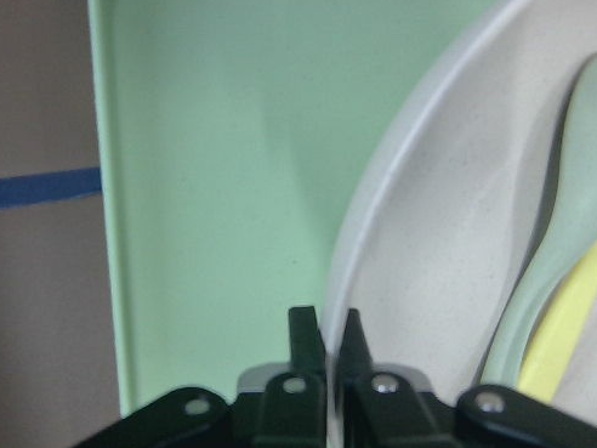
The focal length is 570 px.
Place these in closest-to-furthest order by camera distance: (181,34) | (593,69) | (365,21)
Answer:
1. (593,69)
2. (181,34)
3. (365,21)

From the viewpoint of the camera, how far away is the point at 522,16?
14.8cm

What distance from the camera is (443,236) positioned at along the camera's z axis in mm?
177

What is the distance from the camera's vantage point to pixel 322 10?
8.46 inches

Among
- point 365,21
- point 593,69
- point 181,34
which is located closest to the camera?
point 593,69

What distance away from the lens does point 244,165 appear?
0.222 m

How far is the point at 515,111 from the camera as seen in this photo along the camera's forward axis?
17.0cm

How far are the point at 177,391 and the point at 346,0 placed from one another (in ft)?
0.542

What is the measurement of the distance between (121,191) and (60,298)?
4.6cm

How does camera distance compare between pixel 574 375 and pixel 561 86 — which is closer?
pixel 561 86

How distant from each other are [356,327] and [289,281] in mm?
104

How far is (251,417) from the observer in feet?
0.346

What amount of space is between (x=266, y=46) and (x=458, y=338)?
0.412ft

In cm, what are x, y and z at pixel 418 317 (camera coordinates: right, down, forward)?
(3.8, 3.0, 18.4)

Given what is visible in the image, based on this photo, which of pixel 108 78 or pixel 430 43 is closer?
pixel 108 78

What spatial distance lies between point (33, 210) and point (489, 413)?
162mm

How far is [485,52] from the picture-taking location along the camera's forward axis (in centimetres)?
14.9

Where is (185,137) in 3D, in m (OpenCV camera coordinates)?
(-0.042, -0.032, 0.210)

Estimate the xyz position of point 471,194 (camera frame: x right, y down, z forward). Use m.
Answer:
(0.053, -0.009, 0.176)

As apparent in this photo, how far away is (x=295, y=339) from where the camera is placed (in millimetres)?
137

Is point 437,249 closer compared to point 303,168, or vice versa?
point 437,249

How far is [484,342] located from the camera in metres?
0.205

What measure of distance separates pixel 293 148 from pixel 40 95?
0.094 m
